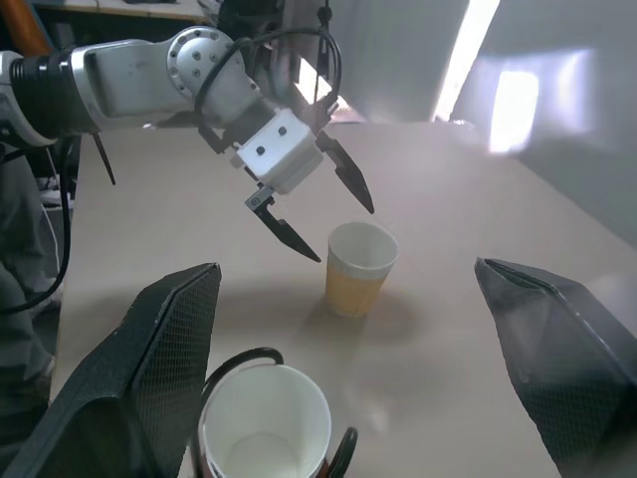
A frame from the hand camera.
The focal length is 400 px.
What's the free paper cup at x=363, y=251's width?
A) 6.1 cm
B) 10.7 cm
A) 6.1 cm
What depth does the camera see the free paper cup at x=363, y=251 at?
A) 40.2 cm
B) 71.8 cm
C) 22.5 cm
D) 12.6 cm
A) 40.2 cm
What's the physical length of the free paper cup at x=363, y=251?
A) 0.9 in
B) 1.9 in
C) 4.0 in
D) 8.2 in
C) 4.0 in
